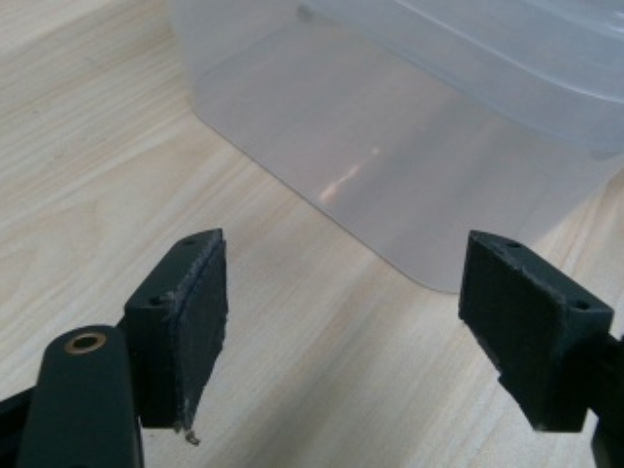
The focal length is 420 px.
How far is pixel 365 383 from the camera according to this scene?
0.148 m

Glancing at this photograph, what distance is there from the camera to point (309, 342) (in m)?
0.154

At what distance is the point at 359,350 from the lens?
0.154 metres

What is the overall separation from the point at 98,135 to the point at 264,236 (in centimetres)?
9.6

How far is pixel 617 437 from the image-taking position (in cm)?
6.3

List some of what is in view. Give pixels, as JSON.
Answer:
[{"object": "box wall", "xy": [402, 147]}]

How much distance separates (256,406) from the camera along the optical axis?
0.141 metres

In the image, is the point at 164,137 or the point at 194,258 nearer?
the point at 194,258

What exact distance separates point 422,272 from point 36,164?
17.4cm

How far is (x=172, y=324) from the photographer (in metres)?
0.068

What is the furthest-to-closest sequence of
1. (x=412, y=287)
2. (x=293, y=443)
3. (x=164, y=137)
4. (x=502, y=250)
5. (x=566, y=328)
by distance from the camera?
(x=164, y=137) > (x=412, y=287) > (x=293, y=443) > (x=502, y=250) > (x=566, y=328)

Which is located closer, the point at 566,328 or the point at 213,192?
the point at 566,328

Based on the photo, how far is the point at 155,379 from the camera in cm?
7.0

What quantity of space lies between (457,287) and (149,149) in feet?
0.489

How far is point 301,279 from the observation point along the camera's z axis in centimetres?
16.7

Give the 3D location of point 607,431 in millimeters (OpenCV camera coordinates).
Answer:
(46, 30, 65)

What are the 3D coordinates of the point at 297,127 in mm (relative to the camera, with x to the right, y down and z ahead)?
(-6, -40, 158)

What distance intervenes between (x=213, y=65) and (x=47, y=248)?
0.099 m
